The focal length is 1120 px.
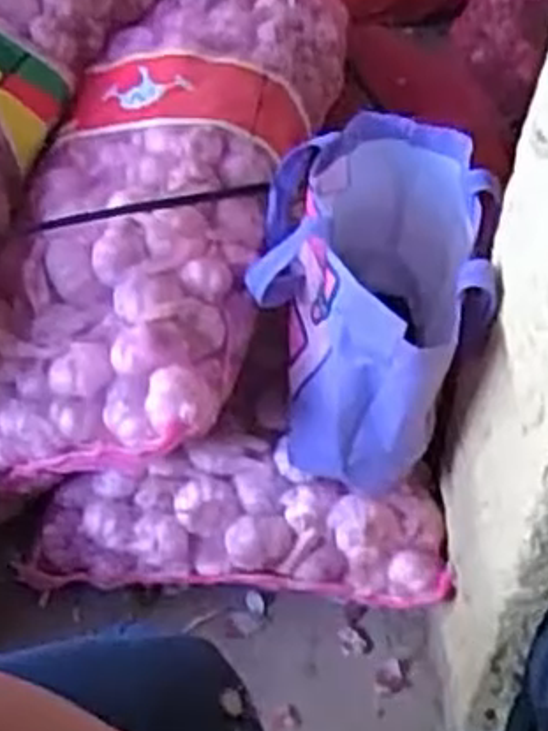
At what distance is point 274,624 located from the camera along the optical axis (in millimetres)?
998

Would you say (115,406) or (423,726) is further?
(423,726)

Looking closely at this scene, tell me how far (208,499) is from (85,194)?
0.285 meters

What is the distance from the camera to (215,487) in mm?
959

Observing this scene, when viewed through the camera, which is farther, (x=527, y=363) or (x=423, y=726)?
(x=423, y=726)

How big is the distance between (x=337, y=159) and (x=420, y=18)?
880 millimetres

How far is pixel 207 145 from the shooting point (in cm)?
97.2

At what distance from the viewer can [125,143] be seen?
3.226ft

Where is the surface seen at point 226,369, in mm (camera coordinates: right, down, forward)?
(-38, 3, 876)

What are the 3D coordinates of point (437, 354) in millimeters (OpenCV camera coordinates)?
(112, -7, 775)

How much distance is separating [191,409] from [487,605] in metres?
0.262

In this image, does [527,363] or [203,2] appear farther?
[203,2]

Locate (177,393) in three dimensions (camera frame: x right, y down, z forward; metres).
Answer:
(-0.070, 0.020, 0.805)

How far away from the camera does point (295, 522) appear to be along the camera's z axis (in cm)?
94.9

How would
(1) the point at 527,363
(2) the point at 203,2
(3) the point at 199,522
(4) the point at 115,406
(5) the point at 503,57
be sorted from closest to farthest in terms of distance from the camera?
(1) the point at 527,363 → (4) the point at 115,406 → (3) the point at 199,522 → (2) the point at 203,2 → (5) the point at 503,57

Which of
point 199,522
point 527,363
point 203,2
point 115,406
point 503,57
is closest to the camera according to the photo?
point 527,363

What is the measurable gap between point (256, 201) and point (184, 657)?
1.843 ft

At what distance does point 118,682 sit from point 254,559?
0.510m

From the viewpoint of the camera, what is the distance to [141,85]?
3.340ft

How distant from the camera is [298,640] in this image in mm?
994

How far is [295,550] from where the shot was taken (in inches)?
37.59

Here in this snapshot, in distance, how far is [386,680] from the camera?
0.968 m

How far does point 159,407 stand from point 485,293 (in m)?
0.245
